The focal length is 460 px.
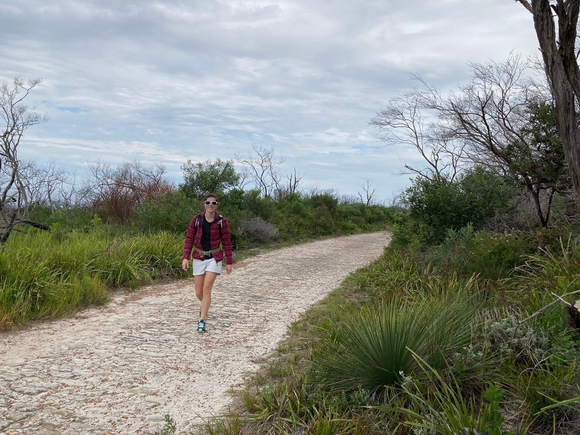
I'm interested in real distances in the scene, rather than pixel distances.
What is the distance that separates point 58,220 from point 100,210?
71.5 inches

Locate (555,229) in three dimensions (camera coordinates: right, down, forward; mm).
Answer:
(4533, 211, 7867)

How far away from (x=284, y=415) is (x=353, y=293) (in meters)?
5.29

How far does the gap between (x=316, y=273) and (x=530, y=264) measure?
5234mm

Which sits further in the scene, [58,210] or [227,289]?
[58,210]

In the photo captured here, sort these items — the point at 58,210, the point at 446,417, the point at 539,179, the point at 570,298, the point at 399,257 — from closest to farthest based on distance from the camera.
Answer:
the point at 446,417, the point at 570,298, the point at 539,179, the point at 399,257, the point at 58,210

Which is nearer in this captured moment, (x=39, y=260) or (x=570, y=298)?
(x=570, y=298)

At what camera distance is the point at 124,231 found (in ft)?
43.1

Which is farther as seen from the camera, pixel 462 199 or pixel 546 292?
pixel 462 199

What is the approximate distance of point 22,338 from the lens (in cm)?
561

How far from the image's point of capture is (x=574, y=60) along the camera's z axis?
6750 millimetres

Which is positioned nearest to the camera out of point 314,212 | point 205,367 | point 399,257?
point 205,367

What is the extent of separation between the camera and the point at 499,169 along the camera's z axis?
12336 mm

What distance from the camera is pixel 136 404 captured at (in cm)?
407

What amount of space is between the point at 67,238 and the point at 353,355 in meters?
8.41

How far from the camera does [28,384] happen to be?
4367 mm

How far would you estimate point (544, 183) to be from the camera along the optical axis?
8.66 meters

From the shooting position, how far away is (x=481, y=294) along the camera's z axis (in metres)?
5.74

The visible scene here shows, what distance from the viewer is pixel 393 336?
3.77m

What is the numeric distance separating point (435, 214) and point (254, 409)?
23.8 feet

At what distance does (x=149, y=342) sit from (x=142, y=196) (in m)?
11.1

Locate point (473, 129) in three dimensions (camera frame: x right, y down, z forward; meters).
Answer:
(6.08, -2.91, 15.27)

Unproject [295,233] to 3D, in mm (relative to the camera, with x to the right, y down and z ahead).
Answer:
(214, 668, 19219)
